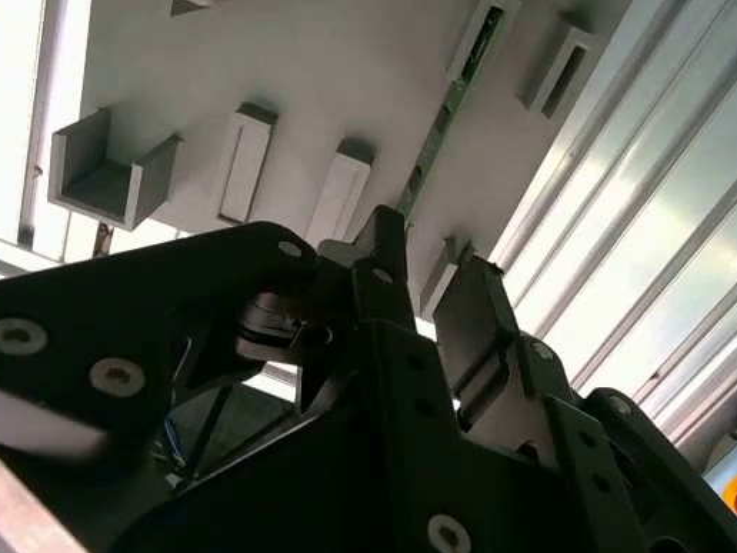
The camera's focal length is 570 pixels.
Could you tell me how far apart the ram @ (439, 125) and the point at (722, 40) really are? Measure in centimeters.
12.4 centimeters

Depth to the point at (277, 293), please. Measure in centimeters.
10.8 centimeters

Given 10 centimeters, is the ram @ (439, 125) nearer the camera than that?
no

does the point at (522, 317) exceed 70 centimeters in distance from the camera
no

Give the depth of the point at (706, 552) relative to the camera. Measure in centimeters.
9.0 centimeters

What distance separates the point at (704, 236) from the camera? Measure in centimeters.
27.7 centimeters

